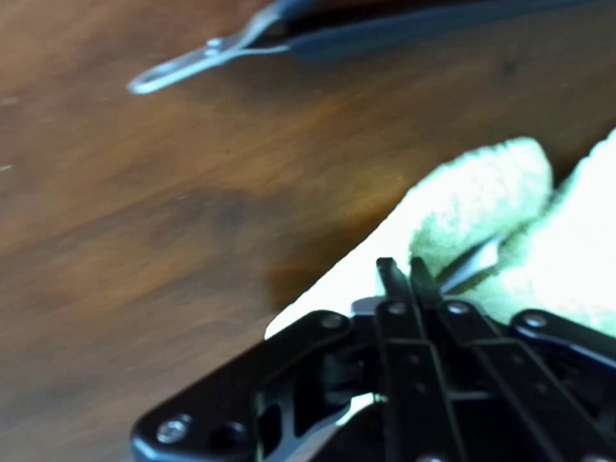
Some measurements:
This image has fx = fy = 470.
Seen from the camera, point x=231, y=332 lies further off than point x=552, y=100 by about 6.7 cm.
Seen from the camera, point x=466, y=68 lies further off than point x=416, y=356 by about 7.6 cm.
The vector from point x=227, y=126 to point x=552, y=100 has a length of 12.7 cm.
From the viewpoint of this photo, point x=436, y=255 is 18.6 cm away.
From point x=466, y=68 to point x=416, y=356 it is 12.0 cm.
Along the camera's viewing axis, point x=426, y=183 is 19.8 cm out.
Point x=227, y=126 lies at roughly 18.0 cm from the camera.
